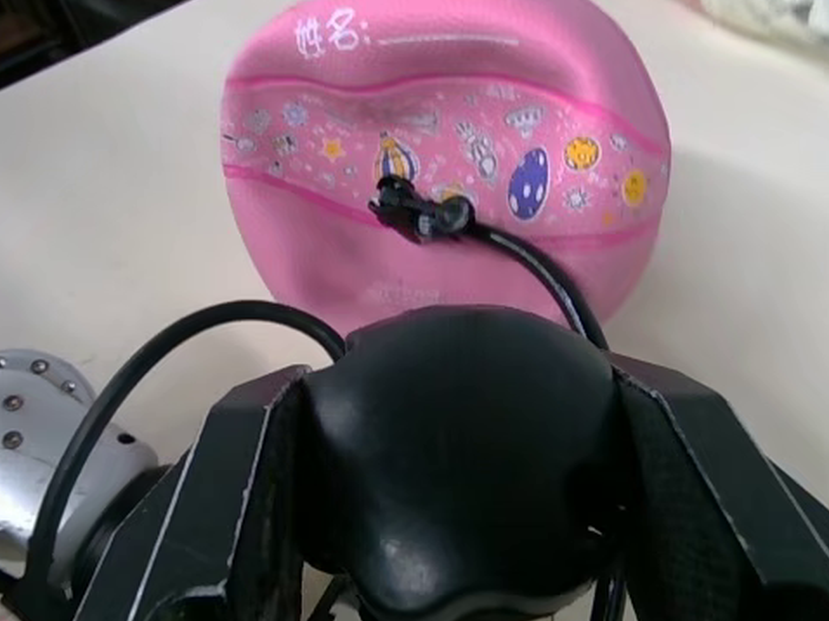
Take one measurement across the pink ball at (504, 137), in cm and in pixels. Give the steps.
Real span ≈ 17.0 cm
Edge pixels: (222, 151), (667, 130)
Apparent span = √((667 - 222)² + (151 - 130)²) = 445 px
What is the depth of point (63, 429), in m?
0.198
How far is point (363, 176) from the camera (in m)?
0.266
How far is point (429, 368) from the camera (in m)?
0.084
